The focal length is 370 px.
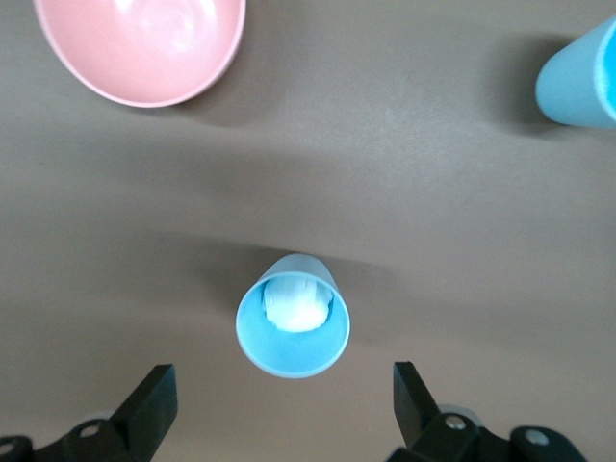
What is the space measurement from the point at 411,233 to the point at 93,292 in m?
0.285

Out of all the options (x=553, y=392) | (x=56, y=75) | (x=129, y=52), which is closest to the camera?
(x=129, y=52)

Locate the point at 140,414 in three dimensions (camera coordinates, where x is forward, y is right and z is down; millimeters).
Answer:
(118, -54, 58)

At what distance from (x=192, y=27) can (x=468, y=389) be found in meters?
0.380

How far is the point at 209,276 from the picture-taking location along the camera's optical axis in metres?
0.325

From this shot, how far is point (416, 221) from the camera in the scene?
0.306 meters

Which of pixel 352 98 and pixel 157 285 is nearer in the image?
pixel 352 98

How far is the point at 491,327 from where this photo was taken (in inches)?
12.76

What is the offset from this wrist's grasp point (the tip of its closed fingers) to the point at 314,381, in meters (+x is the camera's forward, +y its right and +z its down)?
(0.180, 0.014, 0.078)

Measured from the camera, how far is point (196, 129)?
11.71 inches

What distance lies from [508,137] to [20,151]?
1.301ft

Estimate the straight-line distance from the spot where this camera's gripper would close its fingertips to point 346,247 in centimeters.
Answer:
16.2

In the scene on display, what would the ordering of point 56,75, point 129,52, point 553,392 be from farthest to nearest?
1. point 553,392
2. point 56,75
3. point 129,52

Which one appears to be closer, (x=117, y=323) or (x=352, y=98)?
(x=352, y=98)

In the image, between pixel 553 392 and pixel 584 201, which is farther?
pixel 553 392

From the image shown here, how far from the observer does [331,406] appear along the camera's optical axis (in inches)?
13.73

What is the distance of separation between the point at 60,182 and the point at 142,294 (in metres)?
0.117

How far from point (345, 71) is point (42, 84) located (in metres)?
0.240

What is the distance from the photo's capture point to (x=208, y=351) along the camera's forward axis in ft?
1.121

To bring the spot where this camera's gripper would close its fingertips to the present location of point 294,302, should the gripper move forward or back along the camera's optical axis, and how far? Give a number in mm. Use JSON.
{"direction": "forward", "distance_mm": 129}

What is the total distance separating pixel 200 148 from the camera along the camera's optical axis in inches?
11.84

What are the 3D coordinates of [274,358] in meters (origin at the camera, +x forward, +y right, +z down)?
(0.266, -0.025, 0.090)

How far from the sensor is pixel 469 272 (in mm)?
314

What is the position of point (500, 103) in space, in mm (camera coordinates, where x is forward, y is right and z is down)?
(283, 146, -99)

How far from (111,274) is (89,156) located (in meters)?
0.103

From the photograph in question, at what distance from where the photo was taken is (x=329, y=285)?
0.256m

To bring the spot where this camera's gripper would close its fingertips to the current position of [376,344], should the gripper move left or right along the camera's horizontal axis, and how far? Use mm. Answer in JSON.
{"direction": "right", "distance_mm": 70}
